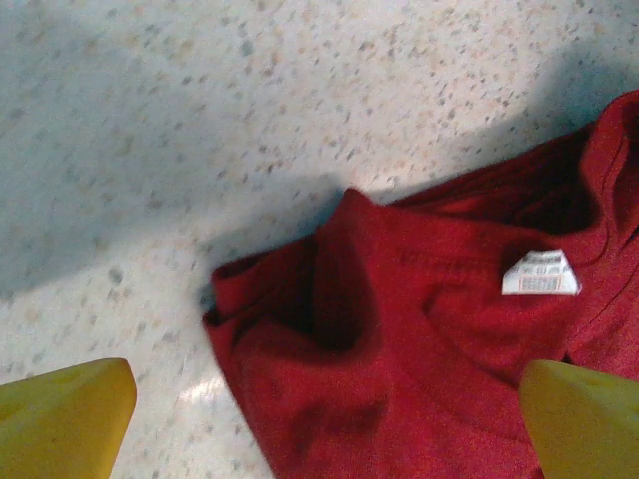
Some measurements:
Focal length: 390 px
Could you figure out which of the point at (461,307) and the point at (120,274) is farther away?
point at (461,307)
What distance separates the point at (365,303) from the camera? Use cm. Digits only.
11.7
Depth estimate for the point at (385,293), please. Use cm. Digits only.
13.7
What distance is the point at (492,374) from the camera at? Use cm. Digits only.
15.2
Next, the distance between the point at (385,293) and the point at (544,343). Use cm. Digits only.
7.3
